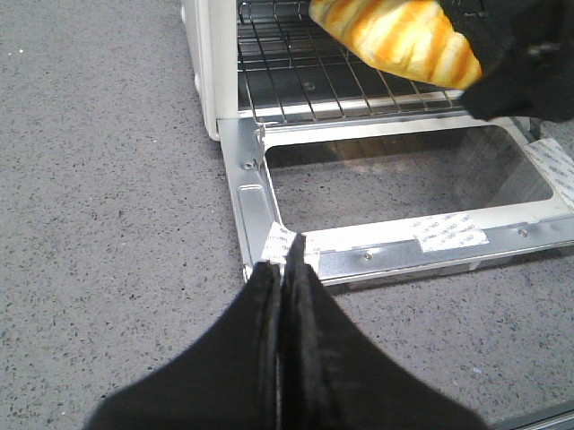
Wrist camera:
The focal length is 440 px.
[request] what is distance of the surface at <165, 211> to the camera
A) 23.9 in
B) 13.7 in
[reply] B) 13.7 in
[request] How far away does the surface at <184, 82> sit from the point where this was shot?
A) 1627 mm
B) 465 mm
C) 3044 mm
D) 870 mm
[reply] B) 465 mm
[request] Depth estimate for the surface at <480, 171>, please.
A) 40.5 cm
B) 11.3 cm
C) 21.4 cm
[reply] A) 40.5 cm
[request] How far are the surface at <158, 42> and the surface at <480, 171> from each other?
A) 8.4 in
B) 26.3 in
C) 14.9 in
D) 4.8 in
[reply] C) 14.9 in
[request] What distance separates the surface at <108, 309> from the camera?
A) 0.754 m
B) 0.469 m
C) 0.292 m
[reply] C) 0.292 m
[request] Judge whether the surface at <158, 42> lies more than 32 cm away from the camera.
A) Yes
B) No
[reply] A) Yes
